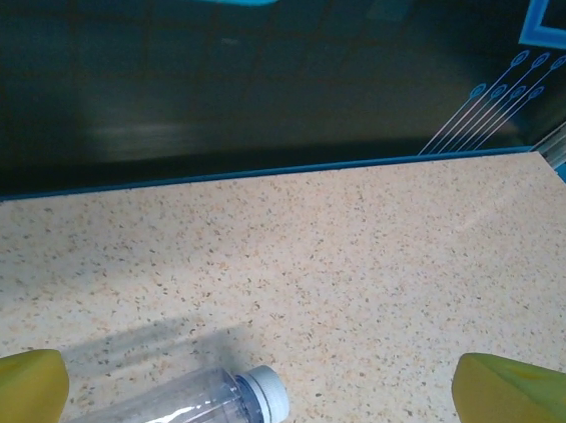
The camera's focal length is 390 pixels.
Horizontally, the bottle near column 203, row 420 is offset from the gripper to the left.
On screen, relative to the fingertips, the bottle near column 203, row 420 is lower.
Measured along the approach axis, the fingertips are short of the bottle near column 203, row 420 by 2.3 in.
